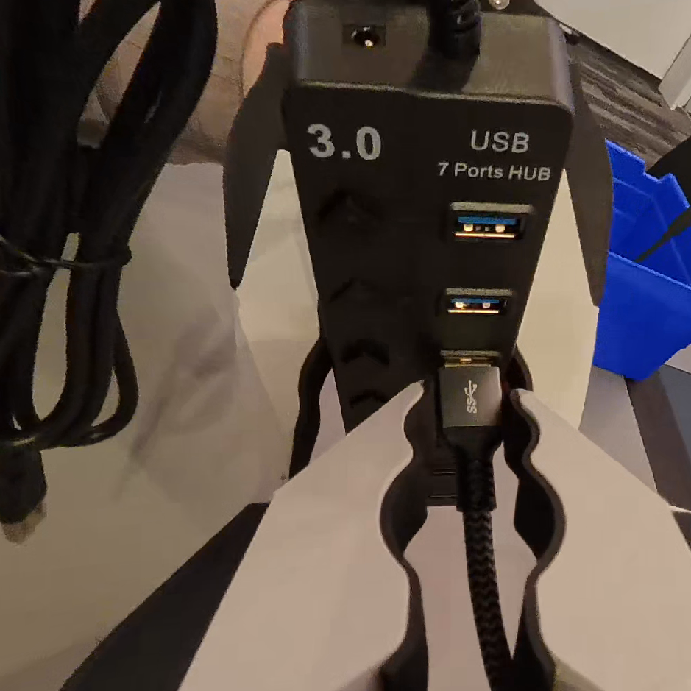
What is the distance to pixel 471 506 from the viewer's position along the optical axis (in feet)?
0.42

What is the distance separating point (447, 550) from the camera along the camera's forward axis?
0.31 m

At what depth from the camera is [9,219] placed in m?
0.12

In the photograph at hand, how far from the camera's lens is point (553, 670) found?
60 millimetres

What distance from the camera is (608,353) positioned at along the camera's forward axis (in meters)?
0.46

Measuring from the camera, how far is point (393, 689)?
0.06 metres

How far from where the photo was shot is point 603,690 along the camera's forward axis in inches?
2.21

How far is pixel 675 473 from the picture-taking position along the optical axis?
408mm

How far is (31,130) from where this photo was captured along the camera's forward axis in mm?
118
